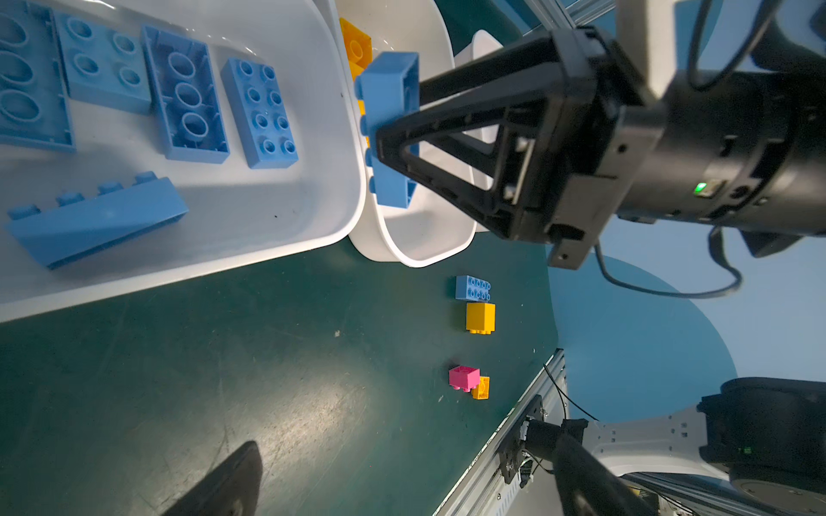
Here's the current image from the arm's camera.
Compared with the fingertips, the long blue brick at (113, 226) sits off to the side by six inches to the left.
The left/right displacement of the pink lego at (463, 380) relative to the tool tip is three inches to the right.
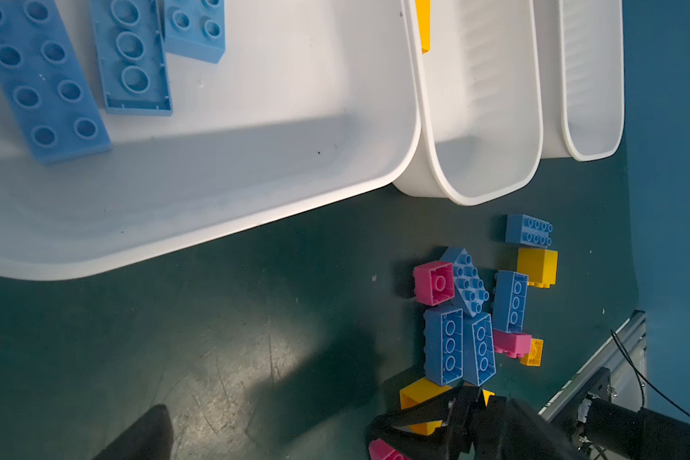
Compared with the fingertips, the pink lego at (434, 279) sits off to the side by four inches to the right.
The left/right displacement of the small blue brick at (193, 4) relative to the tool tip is three inches to the left.
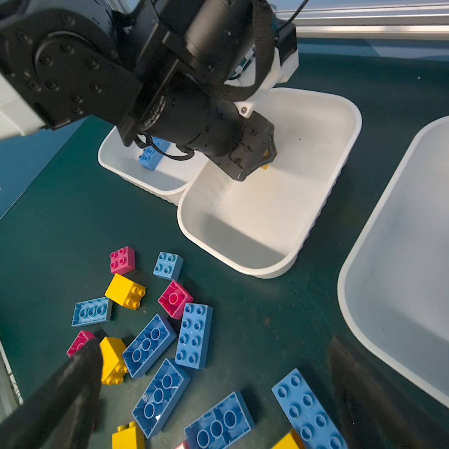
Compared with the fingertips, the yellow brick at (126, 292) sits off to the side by four inches to the left.
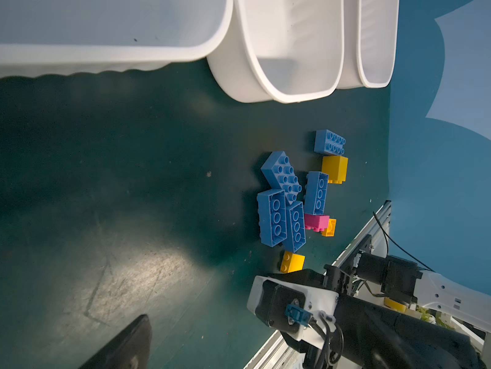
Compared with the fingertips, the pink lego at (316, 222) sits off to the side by four inches to the right.
